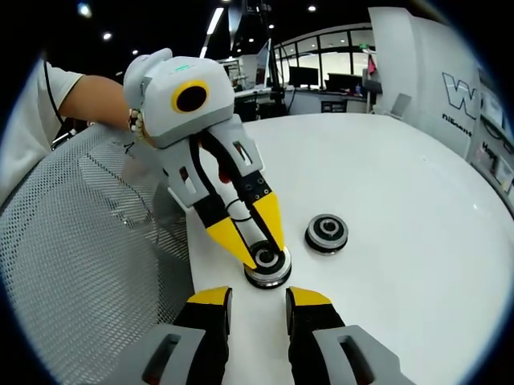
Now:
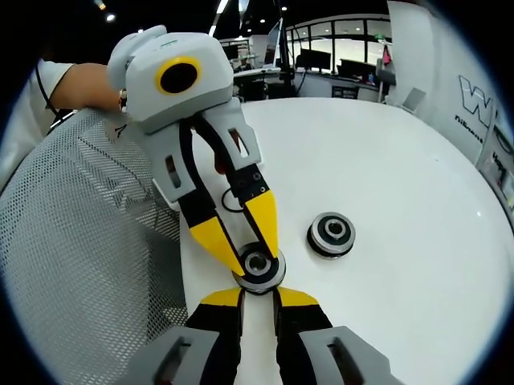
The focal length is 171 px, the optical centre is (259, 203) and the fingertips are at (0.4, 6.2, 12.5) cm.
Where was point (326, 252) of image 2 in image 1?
[323, 247]
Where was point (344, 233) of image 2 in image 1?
[337, 230]
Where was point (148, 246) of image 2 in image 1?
[158, 255]
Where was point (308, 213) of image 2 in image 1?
[305, 216]
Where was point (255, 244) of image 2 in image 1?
[263, 242]
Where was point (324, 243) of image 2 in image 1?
[320, 240]
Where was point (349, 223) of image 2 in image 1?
[342, 222]
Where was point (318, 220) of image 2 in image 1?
[314, 221]
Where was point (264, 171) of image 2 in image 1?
[266, 176]
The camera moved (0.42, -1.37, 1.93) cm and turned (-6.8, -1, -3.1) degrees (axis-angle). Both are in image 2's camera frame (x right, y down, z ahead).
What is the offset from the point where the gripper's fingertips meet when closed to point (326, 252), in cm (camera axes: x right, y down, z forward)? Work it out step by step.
Same point in image 1: (323, 247)
Lens distortion: small
Corrected for the turn = (323, 247) rotated by (6.8, 1, 3.1) degrees = (323, 230)
Shift in y = 230 - 252 = -22 px
Pixels from centre = 230 - 203 = 27 px
Depth = (focal length * move down - pixels from centre * move ahead) / shift = (171 * (-1.37) - 27 * 1.93) / (-22) = (-234.27 - 52.11) / (-22) = -286.38 / (-22) = 13.0 cm
Right of the camera: about 5.6 cm
Down from the camera: about 4.0 cm
From the fingertips = (right, down, depth) - fingertips = (5.6, 4.0, 13.0) - (0.4, 6.2, 12.5) = (5.2, -2.2, 0.5) cm
Would closing now pinch that exact spot? no
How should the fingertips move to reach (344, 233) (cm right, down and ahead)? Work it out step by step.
Same point in image 1: (337, 230)
Lens distortion: small
Corrected for the turn = (337, 230) rotated by (6.8, 1, 3.1) degrees = (339, 214)
Shift in y = 214 - 233 = -19 px
Pixels from centre = 214 - 203 = 11 px
Depth = (focal length * move down - pixels from centre * move ahead) / shift = (171 * (-1.37) - 11 * 1.93) / (-19) = (-234.27 - 21.23) / (-19) = -255.5 / (-19) = 13.4 cm
Right of the camera: about 7.4 cm
Down from the camera: about 2.6 cm
From the fingertips = (right, down, depth) - fingertips = (7.4, 2.6, 13.4) - (0.4, 6.2, 12.5) = (7.0, -3.6, 0.9) cm
Would closing now pinch that exact spot? no
